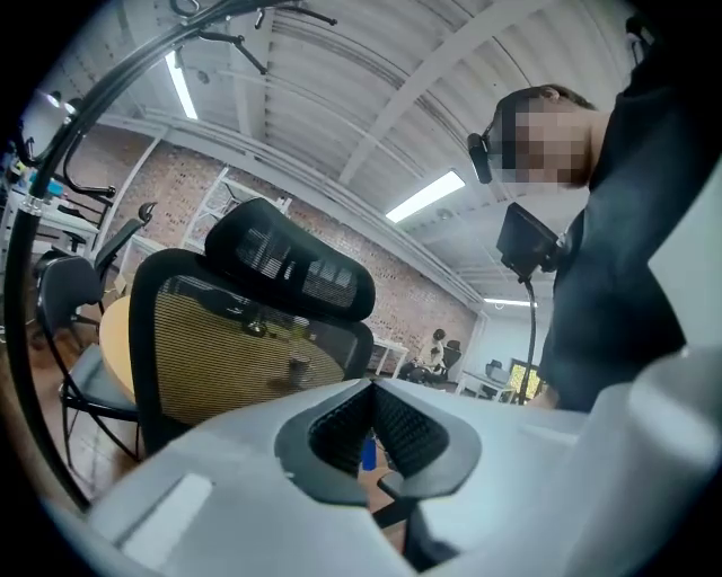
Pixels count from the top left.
Prompt: is point [465, 375] behind point [410, 301] depth-wise
Response: No.

Prompt: How far back from the lens is point [295, 191], in cm? Tell me briefly.
Response: Close to 243 centimeters.

Prompt: Measure the straight-line distance from point [465, 375] to point [304, 304]. Report lengths in cm. Tell me briefly.
Response: They're about 351 centimeters apart.

Prompt: Depth to point [496, 354], please. Report lengths in cm. Tell me briefly.
Response: The depth is 376 centimeters.

